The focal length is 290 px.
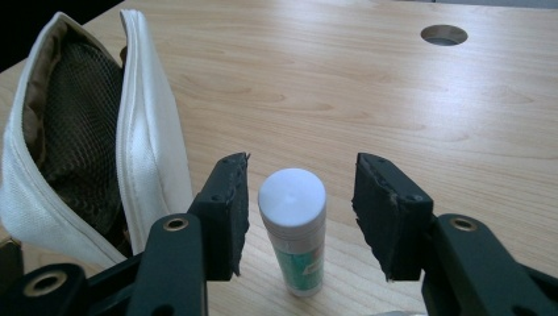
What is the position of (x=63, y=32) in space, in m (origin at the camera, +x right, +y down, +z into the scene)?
(-0.161, -0.094, 0.213)

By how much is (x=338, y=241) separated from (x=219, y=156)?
0.13m

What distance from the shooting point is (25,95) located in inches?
5.47

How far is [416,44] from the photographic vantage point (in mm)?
329

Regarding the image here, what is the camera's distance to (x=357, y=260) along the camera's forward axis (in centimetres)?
18.1

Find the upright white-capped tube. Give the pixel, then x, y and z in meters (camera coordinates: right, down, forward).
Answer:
[294,228], at (0.006, 0.025, 0.101)

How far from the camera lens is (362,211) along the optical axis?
0.09 meters

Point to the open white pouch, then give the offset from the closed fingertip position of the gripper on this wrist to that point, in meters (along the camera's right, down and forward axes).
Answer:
[141,132], offset (-0.071, -0.018, 0.017)

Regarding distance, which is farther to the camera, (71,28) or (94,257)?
(71,28)

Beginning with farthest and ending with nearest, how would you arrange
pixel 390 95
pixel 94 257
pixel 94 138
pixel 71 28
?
pixel 390 95, pixel 71 28, pixel 94 138, pixel 94 257

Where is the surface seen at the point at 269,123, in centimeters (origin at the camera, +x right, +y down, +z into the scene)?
(-0.9, -3.3, 27.3)

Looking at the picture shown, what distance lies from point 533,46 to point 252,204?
0.34 metres

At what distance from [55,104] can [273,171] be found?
154 mm

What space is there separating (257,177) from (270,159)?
2.0 cm

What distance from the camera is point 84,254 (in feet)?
0.44

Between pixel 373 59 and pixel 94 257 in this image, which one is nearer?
pixel 94 257

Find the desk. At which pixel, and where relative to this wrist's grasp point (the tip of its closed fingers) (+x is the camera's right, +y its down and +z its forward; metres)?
(367,99), offset (0.078, -0.063, 0.165)

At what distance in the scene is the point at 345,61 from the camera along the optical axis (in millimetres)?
324

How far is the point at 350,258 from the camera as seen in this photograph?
182mm

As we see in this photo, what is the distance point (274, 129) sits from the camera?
0.27 m
